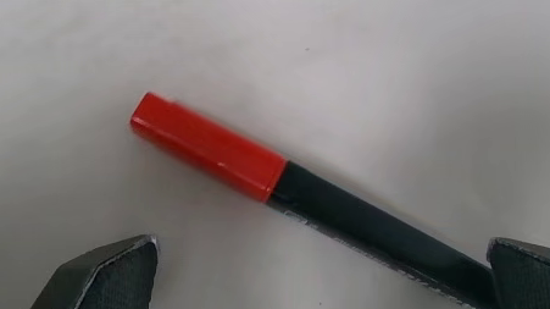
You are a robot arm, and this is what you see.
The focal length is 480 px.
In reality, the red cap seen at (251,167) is 1.0 centimeters wide.
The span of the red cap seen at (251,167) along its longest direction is 3.6 centimeters.
